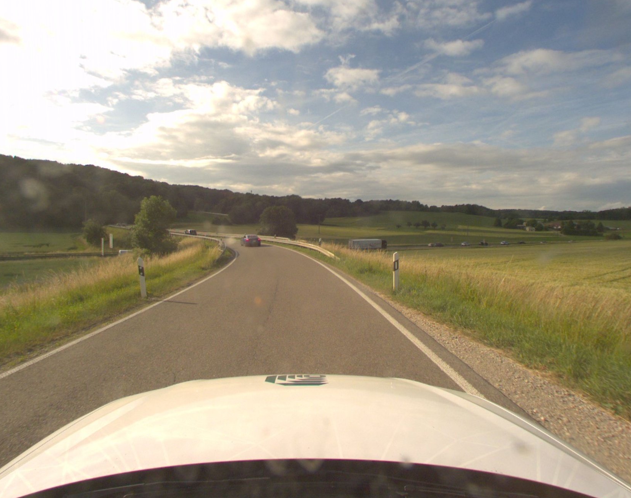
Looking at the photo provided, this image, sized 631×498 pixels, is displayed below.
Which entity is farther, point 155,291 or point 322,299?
point 155,291

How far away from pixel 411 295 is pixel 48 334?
23.2 feet

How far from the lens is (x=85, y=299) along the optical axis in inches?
359

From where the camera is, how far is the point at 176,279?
42.3 feet

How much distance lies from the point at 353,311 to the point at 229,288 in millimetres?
4924

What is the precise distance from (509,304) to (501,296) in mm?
1538

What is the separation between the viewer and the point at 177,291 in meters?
10.8

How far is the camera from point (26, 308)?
7.52 m

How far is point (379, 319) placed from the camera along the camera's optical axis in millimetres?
6634

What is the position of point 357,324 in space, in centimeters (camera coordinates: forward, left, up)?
(621, -67, -122)

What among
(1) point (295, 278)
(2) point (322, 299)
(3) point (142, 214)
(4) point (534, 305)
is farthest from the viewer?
(3) point (142, 214)

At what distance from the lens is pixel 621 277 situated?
3004cm

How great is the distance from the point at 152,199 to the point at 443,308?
141 feet

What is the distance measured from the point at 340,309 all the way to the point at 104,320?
15.2 ft

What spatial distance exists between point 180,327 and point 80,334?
1.62 m

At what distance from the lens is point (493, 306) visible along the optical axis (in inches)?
324

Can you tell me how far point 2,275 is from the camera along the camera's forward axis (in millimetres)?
48286

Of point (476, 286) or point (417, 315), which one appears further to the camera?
point (476, 286)

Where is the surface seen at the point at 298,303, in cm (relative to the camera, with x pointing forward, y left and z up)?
(845, 41, -120)

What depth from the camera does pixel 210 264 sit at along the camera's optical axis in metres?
18.4

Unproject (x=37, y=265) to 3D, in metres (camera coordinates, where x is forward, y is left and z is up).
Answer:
(58.83, 46.41, -2.84)

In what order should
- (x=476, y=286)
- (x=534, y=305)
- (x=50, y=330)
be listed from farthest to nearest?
(x=476, y=286) → (x=534, y=305) → (x=50, y=330)

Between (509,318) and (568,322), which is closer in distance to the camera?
(568,322)
